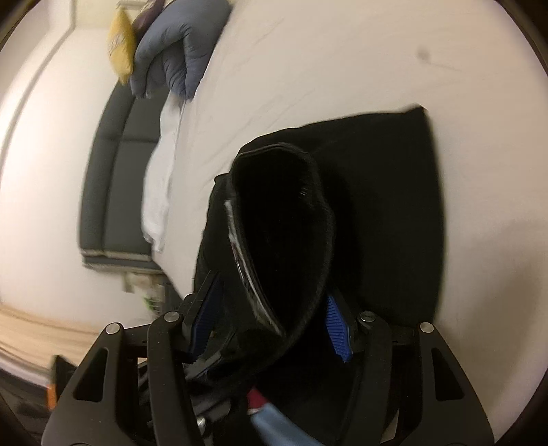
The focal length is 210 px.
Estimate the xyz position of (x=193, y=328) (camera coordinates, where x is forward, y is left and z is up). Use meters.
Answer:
(0.074, 0.030, -0.038)

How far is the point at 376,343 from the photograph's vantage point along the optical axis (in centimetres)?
6.3

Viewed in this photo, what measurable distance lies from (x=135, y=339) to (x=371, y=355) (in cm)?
8.9

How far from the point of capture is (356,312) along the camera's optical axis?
0.268 ft

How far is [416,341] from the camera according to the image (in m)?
0.061

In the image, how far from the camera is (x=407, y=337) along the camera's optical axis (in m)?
0.066

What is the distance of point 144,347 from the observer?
64 millimetres

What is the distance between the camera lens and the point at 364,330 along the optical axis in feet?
0.240

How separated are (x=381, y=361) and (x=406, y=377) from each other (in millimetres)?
18

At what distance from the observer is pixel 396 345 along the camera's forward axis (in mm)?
64

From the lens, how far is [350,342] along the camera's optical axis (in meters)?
0.069

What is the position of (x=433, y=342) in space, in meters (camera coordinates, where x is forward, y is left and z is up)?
(0.056, -0.064, -0.042)
